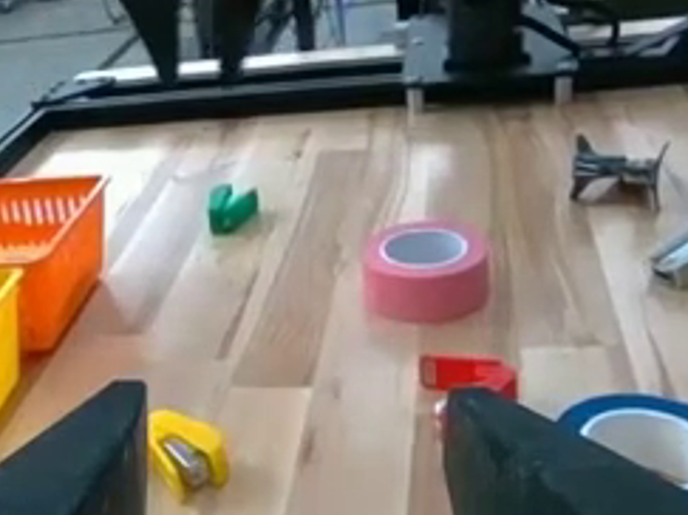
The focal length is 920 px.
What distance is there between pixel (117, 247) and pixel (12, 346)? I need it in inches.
6.1

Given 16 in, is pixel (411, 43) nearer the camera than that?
No.

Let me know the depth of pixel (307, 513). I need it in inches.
13.2

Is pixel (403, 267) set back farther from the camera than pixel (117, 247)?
No.

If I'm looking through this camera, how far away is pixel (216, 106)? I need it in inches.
30.0

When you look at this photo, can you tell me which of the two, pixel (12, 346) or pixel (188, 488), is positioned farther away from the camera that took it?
pixel (12, 346)

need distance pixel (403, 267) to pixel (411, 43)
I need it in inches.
15.2

